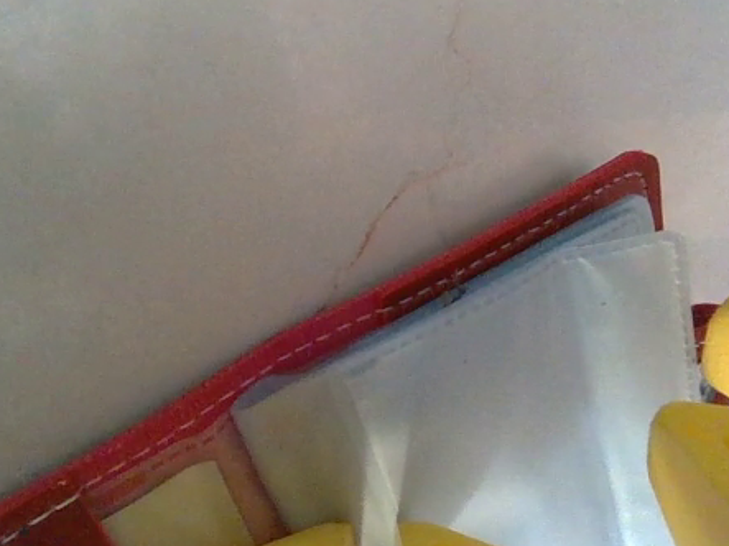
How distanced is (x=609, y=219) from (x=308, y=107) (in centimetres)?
5.1

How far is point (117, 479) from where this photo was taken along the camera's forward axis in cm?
7.1

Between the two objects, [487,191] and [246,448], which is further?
[487,191]

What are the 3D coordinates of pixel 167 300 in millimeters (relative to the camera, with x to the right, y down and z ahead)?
(-23, 3, 75)

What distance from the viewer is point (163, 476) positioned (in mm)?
74

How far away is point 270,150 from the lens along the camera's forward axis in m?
0.08

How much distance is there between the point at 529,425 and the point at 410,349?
0.03 meters

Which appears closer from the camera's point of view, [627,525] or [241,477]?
[241,477]

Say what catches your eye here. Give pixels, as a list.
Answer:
- clear plastic sleeve [524, 415]

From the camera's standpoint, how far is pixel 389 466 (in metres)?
0.09

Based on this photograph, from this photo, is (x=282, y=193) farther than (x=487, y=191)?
No

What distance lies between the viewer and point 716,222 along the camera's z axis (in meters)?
0.14

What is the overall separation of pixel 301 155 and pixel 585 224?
4.7cm

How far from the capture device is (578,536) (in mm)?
108

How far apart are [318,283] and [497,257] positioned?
28 mm

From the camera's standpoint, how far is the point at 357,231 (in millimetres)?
90

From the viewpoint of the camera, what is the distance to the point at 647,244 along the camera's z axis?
9.5 cm

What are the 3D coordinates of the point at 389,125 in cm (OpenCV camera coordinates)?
(0.3, -2.0, 9.0)
